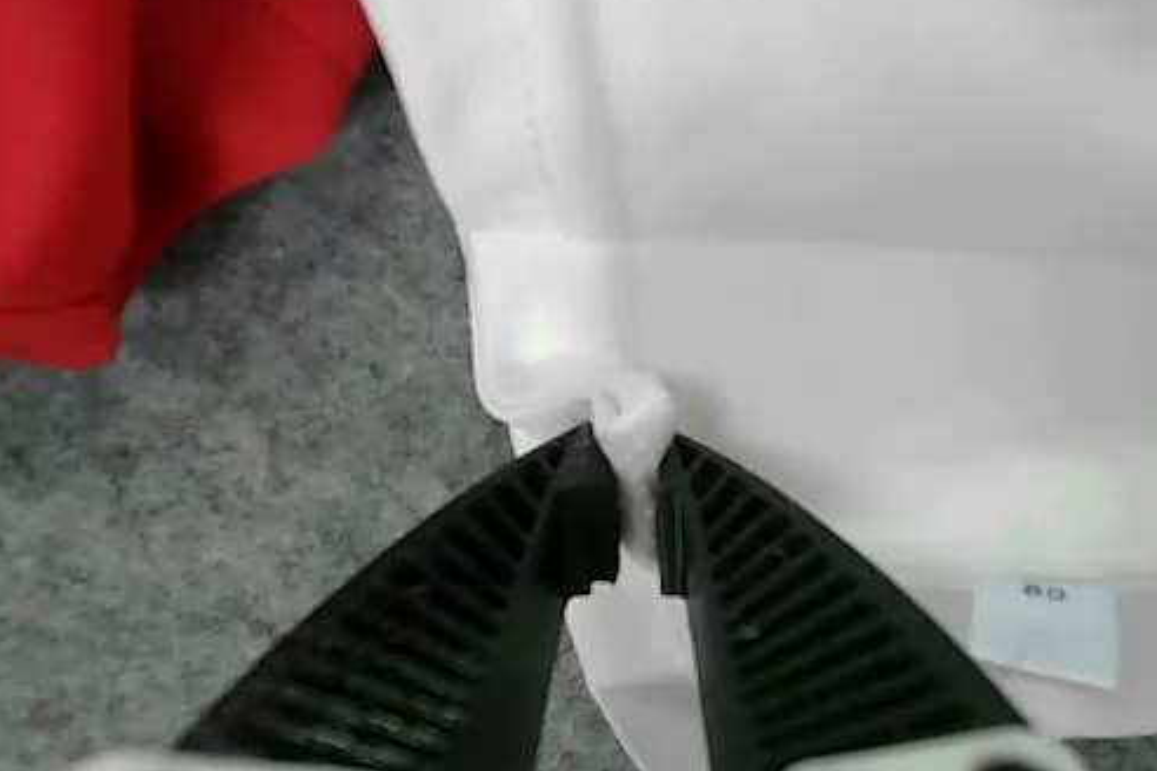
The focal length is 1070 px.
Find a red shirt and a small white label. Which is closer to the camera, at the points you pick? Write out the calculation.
Red shirt: at (99, 27), depth ≈ 9.4 cm
Small white label: at (1042, 626), depth ≈ 13.6 cm
Comparison: 9.4 < 13.6
Closer to the camera: red shirt
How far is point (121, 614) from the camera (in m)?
0.15
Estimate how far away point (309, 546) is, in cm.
14.6
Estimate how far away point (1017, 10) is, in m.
0.12
